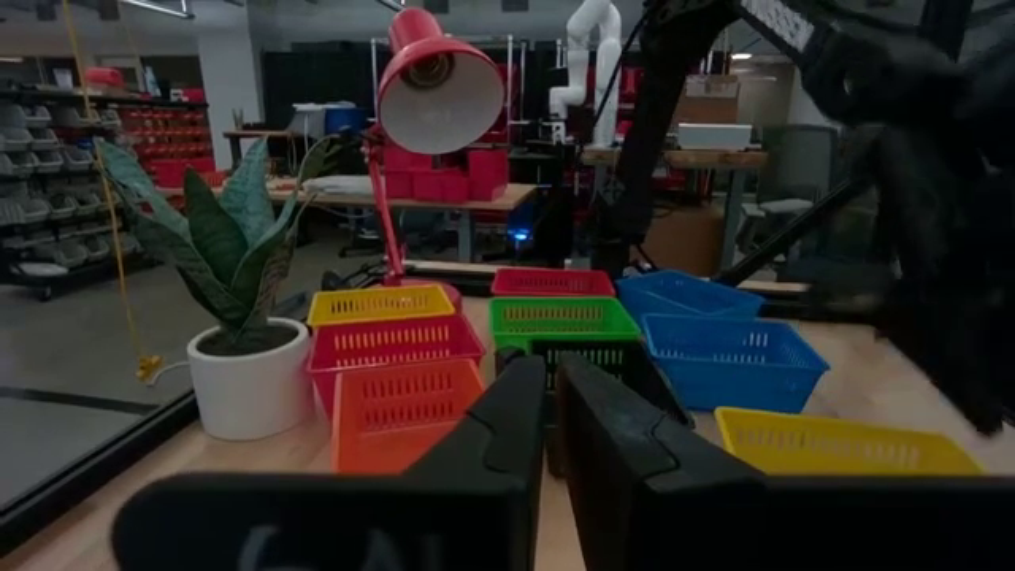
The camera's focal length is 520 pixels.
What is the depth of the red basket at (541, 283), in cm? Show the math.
Actual size ≈ 16.4 cm
Edge pixels: (494, 282), (611, 282)
Apparent size = 611 − 494 = 117 px
Depth = focal length × actual size / apparent size = 520 × 16.4 / 117 = 72.9 cm
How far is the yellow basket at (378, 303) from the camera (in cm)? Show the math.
Actual size ≈ 15.9 cm
Edge pixels: (312, 310), (448, 298)
Apparent size = √((448 − 312)² + (310 − 298)²) = 137 px
Depth = focal length × actual size / apparent size = 520 × 15.9 / 137 = 60.4 cm
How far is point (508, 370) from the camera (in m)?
0.094
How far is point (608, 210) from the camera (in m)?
0.705
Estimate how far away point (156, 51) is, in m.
4.299
